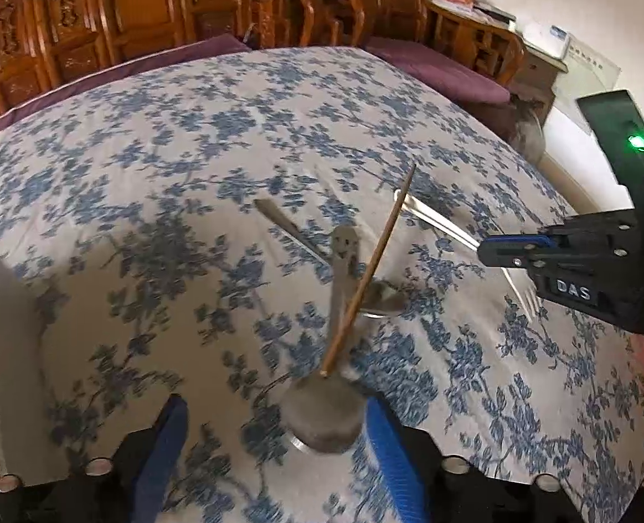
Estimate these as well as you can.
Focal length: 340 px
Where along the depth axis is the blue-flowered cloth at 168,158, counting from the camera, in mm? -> 297 mm
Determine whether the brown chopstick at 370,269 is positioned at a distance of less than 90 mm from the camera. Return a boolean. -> false
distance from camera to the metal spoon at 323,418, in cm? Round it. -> 16 cm
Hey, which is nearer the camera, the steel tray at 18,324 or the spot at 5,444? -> the spot at 5,444
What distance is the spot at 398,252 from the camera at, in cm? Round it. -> 25 cm
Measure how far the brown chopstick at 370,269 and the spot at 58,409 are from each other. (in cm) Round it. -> 22 cm
